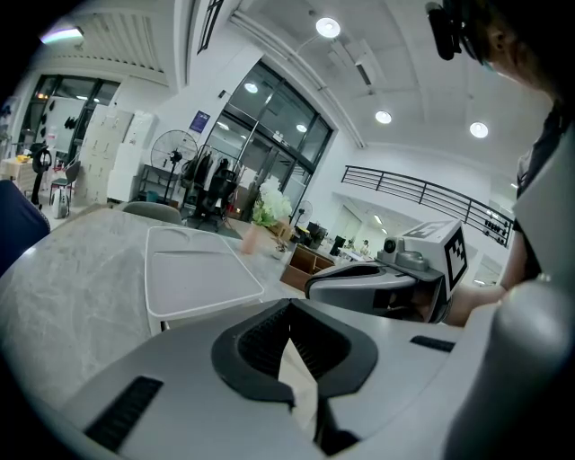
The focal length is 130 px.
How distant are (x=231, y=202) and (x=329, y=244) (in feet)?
14.22

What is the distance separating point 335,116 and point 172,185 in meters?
5.51

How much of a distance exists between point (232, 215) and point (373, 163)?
5417 mm

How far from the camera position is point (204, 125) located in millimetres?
2230

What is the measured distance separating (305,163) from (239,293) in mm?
4958

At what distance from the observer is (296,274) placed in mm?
468

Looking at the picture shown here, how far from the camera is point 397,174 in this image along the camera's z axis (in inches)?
144.14

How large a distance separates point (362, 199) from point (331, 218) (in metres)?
1.76

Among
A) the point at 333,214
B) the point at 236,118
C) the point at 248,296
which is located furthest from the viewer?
the point at 333,214

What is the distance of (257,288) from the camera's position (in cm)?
26.9

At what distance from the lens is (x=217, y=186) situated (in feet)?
6.97

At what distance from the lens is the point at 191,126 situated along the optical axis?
209.1 cm

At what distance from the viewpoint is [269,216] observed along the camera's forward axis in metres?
0.50

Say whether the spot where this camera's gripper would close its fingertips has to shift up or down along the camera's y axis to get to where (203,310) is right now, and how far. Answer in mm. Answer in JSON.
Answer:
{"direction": "down", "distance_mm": 59}

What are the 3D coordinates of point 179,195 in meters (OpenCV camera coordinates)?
(-2.395, -0.816, 2.538)

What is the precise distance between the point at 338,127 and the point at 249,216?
181.83 inches

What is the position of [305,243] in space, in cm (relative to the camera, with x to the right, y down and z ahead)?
(64.8, 39.0, 460.2)

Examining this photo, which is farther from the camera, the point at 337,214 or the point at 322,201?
the point at 337,214

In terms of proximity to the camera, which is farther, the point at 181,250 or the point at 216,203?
the point at 216,203

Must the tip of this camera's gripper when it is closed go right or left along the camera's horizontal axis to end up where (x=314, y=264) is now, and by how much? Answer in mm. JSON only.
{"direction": "right", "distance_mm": 104}

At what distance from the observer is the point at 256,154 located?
3505 millimetres

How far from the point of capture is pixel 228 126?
277.2 cm

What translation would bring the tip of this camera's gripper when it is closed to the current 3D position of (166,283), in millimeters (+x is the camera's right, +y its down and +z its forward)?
(-197, 29, 56)

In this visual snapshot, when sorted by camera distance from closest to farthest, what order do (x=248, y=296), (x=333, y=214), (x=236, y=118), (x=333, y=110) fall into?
(x=248, y=296), (x=236, y=118), (x=333, y=110), (x=333, y=214)

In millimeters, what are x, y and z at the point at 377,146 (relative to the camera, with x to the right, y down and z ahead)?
(3729, -3458, 4379)

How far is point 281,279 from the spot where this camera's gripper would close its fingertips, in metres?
0.39

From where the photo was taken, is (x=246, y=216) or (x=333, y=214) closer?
(x=246, y=216)
